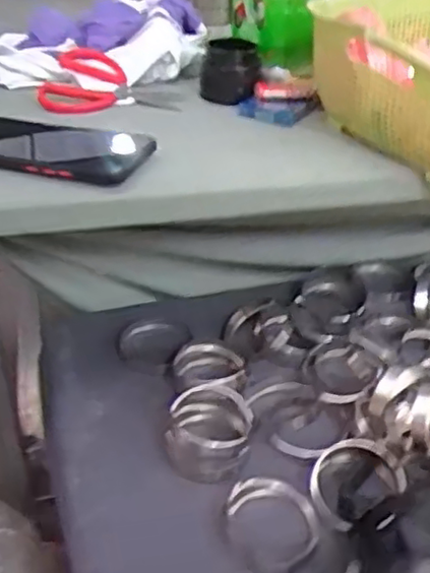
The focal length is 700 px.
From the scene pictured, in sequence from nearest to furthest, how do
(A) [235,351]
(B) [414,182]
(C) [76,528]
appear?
1. (C) [76,528]
2. (B) [414,182]
3. (A) [235,351]

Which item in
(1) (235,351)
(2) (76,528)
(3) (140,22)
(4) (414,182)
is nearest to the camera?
(2) (76,528)

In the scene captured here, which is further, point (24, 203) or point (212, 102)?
point (212, 102)

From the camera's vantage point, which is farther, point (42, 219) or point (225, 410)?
point (225, 410)

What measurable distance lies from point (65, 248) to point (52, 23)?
26.9cm

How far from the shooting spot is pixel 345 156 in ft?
2.099

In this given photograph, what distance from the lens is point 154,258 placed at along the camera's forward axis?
2.522 feet

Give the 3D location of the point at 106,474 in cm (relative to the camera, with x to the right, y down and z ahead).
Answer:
(-8.9, 15.5, 57.8)

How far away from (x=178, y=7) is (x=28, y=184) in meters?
0.365

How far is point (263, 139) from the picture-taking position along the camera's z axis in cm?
69.1

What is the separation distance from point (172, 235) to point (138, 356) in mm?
145

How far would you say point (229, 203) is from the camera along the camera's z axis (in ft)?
1.907

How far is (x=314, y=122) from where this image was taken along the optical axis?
2.326 ft

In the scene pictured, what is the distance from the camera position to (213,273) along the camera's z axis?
82.1 cm

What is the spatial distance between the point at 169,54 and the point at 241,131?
15.3 cm

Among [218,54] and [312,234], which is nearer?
[218,54]

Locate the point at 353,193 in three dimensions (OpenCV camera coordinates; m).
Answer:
(0.122, -0.082, 0.608)

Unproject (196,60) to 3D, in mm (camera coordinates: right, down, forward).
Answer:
(-21, -262, 814)

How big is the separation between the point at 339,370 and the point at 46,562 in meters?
0.442

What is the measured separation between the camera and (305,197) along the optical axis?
594 mm

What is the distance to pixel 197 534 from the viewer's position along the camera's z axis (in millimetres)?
514

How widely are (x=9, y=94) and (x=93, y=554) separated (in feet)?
1.530

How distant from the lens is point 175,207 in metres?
0.570
